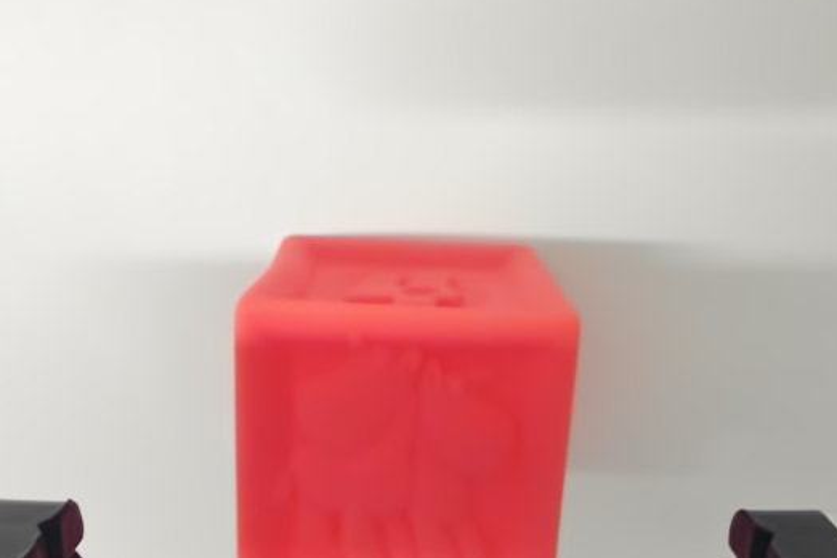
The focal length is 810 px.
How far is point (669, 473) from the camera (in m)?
0.19
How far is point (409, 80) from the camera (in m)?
0.16
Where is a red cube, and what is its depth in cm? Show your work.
Position in the image: (406, 367)
Endpoints: (239, 418), (568, 429)
Apparent size = √((568 − 239)² + (429 − 418)²) = 329 px
Real size ≈ 5.2 cm
Depth = focal length × real size ÷ apparent size = 810 × 5.2 ÷ 329 = 12.8 cm
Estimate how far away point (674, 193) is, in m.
0.17
